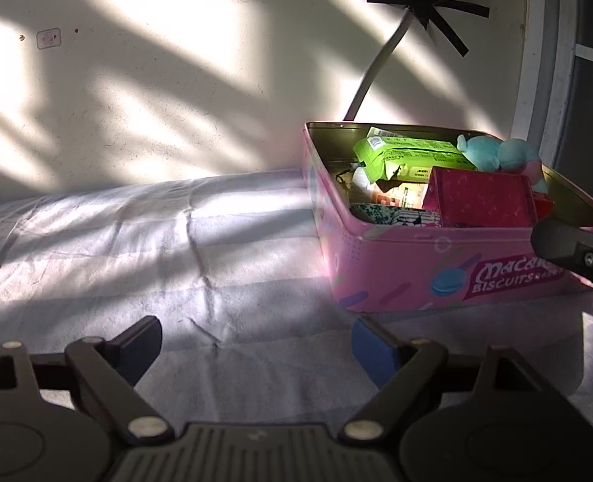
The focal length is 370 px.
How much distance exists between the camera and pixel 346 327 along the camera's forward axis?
0.815 feet

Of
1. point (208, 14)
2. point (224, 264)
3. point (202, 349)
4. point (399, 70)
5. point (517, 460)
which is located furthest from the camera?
point (399, 70)

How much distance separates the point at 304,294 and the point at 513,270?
166 millimetres

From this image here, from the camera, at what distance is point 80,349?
83mm

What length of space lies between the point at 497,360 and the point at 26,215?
48.8cm

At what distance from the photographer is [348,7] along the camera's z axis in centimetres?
41.5

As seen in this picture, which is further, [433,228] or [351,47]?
[351,47]

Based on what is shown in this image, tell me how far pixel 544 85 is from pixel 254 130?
1.764ft

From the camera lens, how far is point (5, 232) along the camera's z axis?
33.2 cm

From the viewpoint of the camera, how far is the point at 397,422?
6.5cm

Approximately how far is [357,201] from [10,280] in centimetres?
34.4

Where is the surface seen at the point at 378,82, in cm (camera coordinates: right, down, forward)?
(12.4, -22.7, 48.7)

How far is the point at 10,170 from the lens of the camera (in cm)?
39.3

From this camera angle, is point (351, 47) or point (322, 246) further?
point (351, 47)

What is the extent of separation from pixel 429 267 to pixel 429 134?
330 mm

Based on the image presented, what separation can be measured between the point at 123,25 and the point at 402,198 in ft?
1.23

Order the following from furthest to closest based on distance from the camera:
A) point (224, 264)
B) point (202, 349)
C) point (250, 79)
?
point (250, 79)
point (224, 264)
point (202, 349)

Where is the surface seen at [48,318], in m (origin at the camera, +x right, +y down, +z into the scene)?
(-0.188, 0.061, 0.230)

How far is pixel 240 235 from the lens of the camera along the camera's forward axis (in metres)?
0.35

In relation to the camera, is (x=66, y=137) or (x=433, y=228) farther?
(x=66, y=137)

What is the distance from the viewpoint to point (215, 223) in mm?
366

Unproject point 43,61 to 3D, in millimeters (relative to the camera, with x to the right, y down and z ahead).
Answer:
(-310, -228, 337)

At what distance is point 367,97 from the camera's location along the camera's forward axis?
19.51 inches
